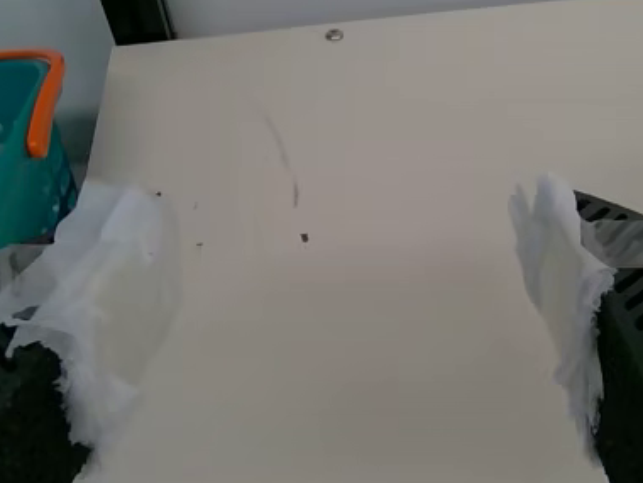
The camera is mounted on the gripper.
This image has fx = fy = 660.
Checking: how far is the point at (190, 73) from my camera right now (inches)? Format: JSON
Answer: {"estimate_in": 18.8}
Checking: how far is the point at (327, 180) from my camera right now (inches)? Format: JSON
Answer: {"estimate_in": 15.8}
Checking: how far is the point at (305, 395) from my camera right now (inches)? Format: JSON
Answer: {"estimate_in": 12.5}
